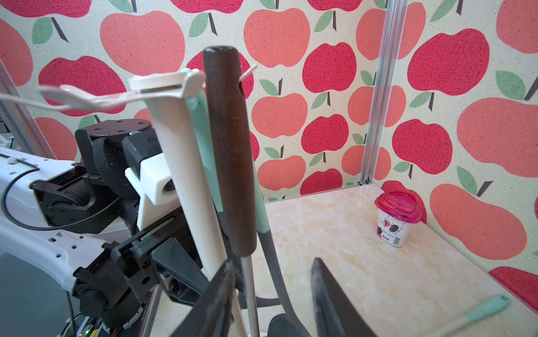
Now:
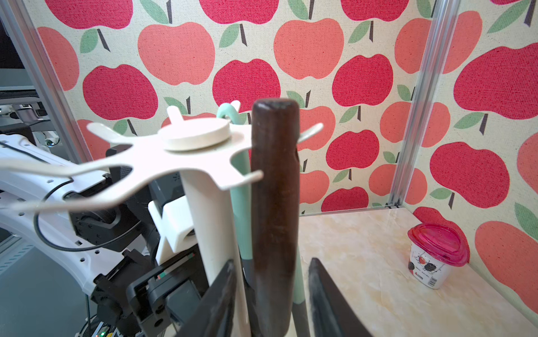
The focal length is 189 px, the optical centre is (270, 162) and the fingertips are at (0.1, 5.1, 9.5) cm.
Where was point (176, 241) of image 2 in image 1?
[155, 192]
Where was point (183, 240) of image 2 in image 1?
[162, 192]
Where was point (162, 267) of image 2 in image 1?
[144, 231]
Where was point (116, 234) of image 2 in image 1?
[91, 214]
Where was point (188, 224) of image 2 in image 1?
[165, 174]
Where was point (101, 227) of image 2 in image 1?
[76, 210]
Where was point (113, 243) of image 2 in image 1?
[88, 221]
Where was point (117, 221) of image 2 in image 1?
[92, 203]
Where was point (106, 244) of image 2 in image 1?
[81, 222]
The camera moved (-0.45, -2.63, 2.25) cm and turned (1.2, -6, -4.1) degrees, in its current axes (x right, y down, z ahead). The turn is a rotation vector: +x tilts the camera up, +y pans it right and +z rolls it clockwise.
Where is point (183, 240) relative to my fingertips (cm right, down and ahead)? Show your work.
Same point in image 1: (162, 192)
Lens distortion: small
Corrected for the turn = (162, 192) rotated by (-1.2, 6, 4.1) degrees = (185, 188)
Disparity in y = 188 - 240 = -52 px
Pixels from centre = 188 - 162 = 26 px
Depth = (focal length * move down - pixels from centre * move ahead) / disparity = (189 * (-2.63) - 26 * 2.25) / (-52) = (-497.07 - 58.5) / (-52) = -555.57 / (-52) = 10.7 cm
Right of the camera ≈ -5.0 cm
Down from the camera ≈ 4.1 cm
From the fingertips = (right, down, depth) - fingertips = (-5.0, 4.1, 10.7) - (0.1, 5.1, 9.5) = (-5.1, -1.0, 1.2) cm
Would closing now pinch that exact spot? no
